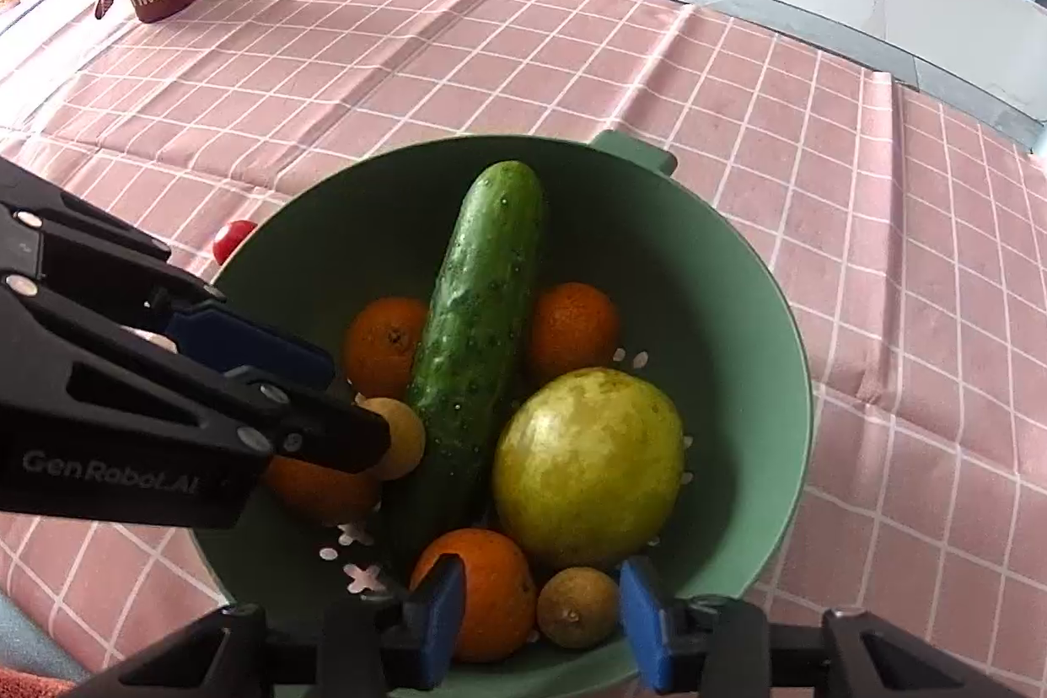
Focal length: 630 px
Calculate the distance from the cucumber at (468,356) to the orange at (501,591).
Close to 7.5 cm.
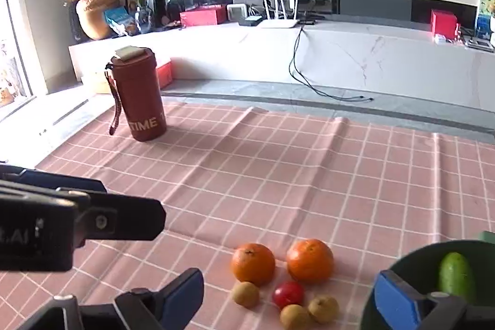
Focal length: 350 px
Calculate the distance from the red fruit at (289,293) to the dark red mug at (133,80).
Close to 42.9 cm.
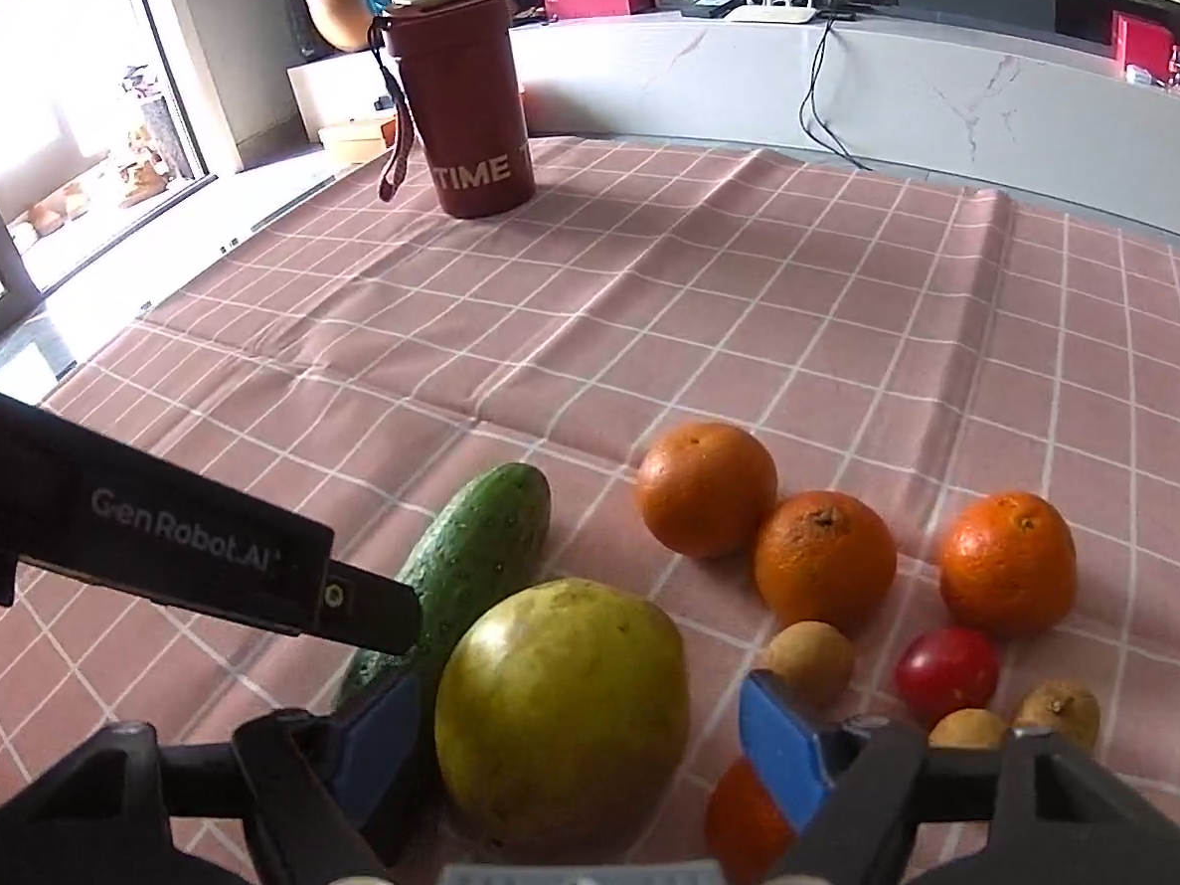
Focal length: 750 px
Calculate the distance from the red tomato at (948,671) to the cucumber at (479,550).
Close to 13.9 cm.
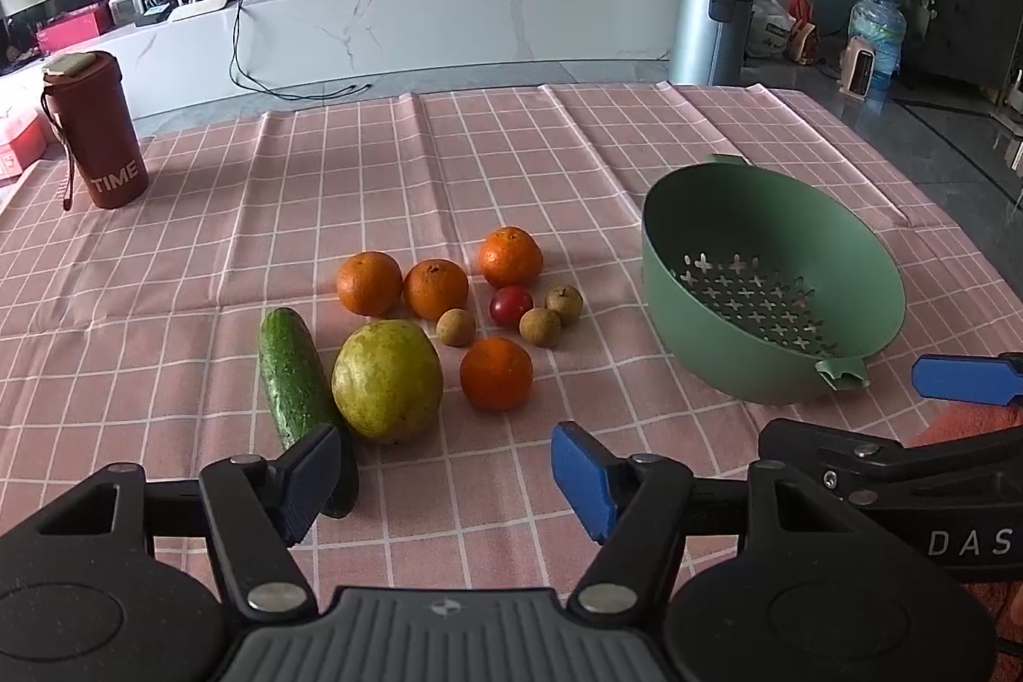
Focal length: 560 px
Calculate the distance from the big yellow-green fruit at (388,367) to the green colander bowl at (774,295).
Close to 30.8 cm.
